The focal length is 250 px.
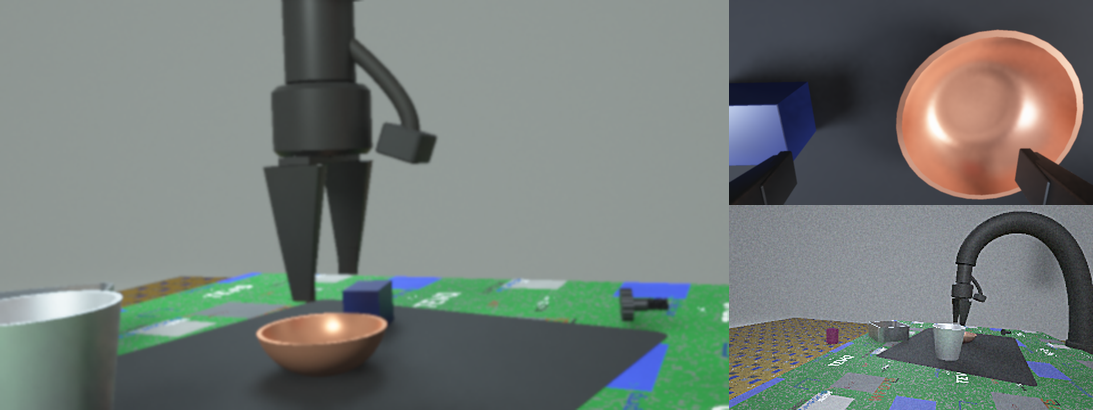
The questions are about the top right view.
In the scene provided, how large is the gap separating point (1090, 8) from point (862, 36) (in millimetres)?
128

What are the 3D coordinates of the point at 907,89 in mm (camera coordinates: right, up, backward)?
(-2, 7, -124)

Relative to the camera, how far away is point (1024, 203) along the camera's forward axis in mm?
189

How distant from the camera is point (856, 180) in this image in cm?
18.1

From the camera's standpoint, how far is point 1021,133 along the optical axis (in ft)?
0.516

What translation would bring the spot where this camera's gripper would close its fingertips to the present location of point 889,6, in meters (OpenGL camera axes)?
(-0.010, 0.081, -0.026)

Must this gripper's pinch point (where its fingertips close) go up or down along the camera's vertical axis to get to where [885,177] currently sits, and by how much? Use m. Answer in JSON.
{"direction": "down", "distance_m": 0.025}

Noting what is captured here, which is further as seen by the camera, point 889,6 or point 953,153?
point 953,153

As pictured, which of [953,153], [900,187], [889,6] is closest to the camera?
[889,6]

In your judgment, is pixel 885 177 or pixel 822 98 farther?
pixel 885 177

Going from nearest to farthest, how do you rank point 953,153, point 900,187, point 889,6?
point 889,6 → point 953,153 → point 900,187

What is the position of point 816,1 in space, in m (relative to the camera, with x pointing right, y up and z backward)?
(-0.051, 0.055, -0.138)

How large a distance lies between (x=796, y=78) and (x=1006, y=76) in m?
0.127

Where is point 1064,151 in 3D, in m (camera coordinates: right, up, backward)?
(0.083, -0.027, -0.137)

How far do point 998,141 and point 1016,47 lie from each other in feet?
0.207

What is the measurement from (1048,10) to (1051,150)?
0.257 ft

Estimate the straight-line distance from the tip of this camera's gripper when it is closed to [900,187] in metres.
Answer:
0.077

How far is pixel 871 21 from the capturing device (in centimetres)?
14.2

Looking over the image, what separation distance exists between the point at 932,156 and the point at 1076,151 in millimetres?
102

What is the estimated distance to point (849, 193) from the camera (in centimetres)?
18.5

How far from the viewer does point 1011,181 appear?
15.0cm

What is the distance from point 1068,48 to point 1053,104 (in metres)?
0.035

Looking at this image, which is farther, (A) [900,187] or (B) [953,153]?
(A) [900,187]

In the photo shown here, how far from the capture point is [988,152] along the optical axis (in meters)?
0.163

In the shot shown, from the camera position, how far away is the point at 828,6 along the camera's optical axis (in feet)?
0.457

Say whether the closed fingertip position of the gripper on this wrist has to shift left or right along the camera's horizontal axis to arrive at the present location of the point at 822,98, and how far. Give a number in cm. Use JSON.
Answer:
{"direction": "left", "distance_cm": 5.4}

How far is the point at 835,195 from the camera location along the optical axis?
18.6cm
